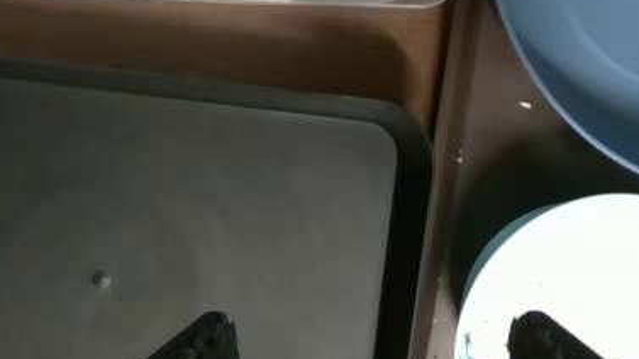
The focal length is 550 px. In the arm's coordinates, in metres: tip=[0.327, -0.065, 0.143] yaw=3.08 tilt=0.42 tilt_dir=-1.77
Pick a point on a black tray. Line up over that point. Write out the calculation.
Black tray: at (29, 176)
Spot straight below the gripper: (348, 209)
Error right in the picture ≈ -0.139 m
Error up in the picture ≈ 0.013 m
Picture right, in the arm's axes = (cos(yaw), sin(yaw)) = (cos(3.08), sin(3.08)) = (-0.998, 0.062)
Picture up, in the arm's axes = (-sin(yaw), cos(yaw)) = (-0.062, -0.998)
Move = error right × picture right + error up × picture up = -0.139 × (-0.998, 0.062) + 0.013 × (-0.062, -0.998) = (0.138, -0.022) m
New position = tip + move = (0.327, -0.065) + (0.138, -0.022) = (0.465, -0.087) m
Length of the move = √(0.138² + (-0.022)²) = 0.140 m
Lined up before moving (within 0.02 m)? 0.140 ≥ 0.02, so no
